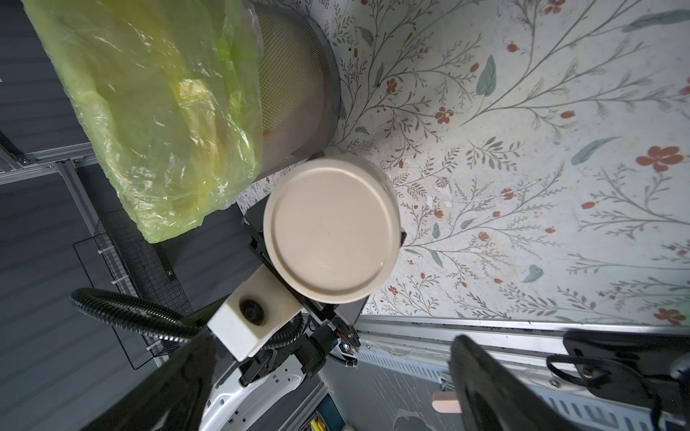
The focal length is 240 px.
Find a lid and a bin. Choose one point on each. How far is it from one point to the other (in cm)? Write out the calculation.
Lid: pixel (331, 230), depth ≈ 13.5 cm
Bin: pixel (299, 74), depth ≈ 31.2 cm
Difference in the image plane ≈ 18.0 cm
Depth difference = 31.2 - 13.5 = 17.7 cm
Total distance = √(difference in the image plane² + depth difference²) = √(18.0² + 17.7²) = 25.2 cm
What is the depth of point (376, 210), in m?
0.125
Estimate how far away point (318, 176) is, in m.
0.131
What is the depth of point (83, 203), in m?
0.689
